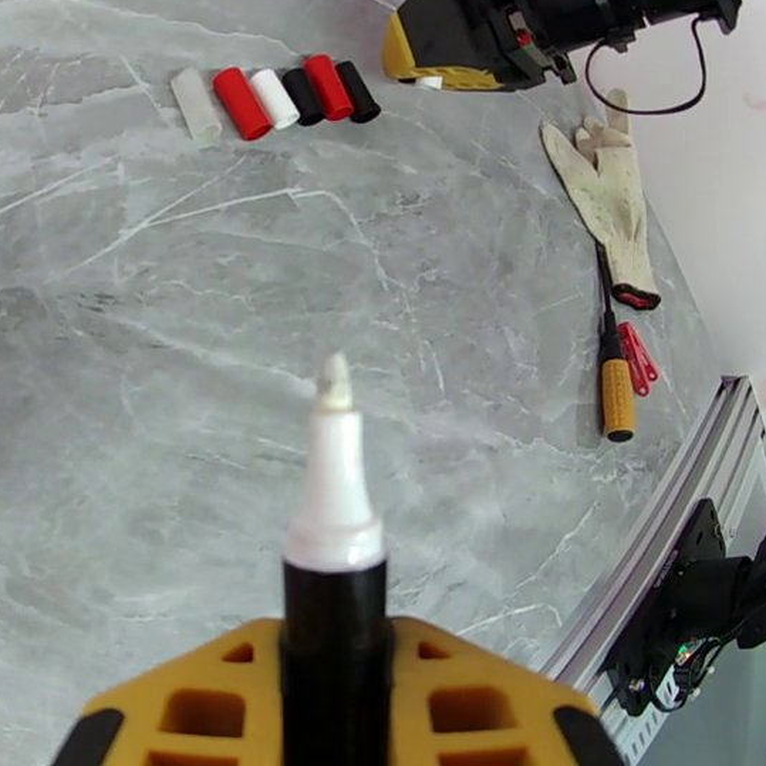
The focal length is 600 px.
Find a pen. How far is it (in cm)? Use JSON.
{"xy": [337, 644], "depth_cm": 7.1}
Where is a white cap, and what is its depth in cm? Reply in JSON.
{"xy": [277, 104], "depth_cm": 28.6}
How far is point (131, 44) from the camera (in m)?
0.264
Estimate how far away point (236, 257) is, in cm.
26.7
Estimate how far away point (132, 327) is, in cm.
23.3
